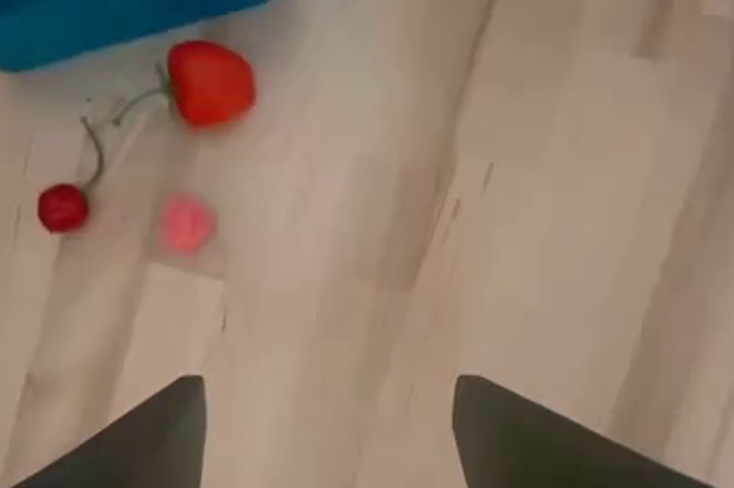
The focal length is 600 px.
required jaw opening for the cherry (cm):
2.6
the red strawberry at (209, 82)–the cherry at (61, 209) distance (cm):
10.0
